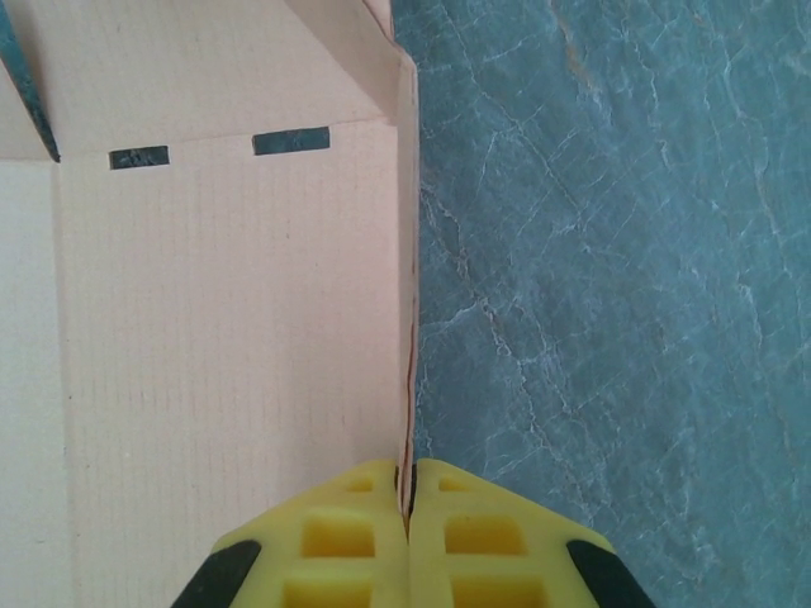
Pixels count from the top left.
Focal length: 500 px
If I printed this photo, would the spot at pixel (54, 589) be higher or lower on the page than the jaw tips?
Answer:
Lower.
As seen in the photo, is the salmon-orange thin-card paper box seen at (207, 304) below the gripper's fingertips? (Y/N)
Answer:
N.
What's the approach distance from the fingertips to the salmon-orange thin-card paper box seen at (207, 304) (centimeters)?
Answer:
5.3 centimeters.
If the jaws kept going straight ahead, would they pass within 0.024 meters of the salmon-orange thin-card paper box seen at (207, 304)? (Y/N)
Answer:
N.
